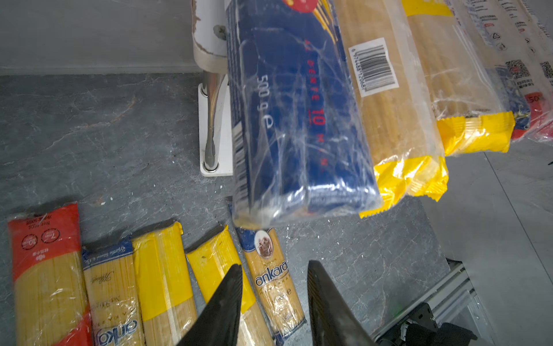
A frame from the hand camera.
Query: Which is closer to where the photo was taken from, the spot at pixel (440,77) or the spot at pixel (371,57)?
A) the spot at pixel (440,77)
B) the spot at pixel (371,57)
Result: B) the spot at pixel (371,57)
Query: How much deeper does the spot at pixel (431,159) sit in the image than the spot at pixel (253,172)?
A) 0.030 meters
B) 0.045 meters
Result: B) 0.045 meters
Query: Can you estimate how far the spot at pixel (371,57) is from the spot at pixel (87,161)?
A) 0.318 meters
B) 0.499 meters
Result: B) 0.499 meters
Query: Can you tell how far the spot at pixel (87,161) is from the camera?
A) 0.375 meters
B) 0.691 meters
C) 0.203 meters
Result: A) 0.375 meters
Query: Could you tell me how far apart the spot at pixel (474,180) and the spot at pixel (253,172) really are?
A) 3.647 meters
B) 1.669 meters
C) 0.764 meters
D) 7.967 meters
Result: C) 0.764 meters
Query: What's the z-distance of the spot at pixel (474,180) from the camera?
A) 1.068 meters
B) 0.564 meters
Result: B) 0.564 meters
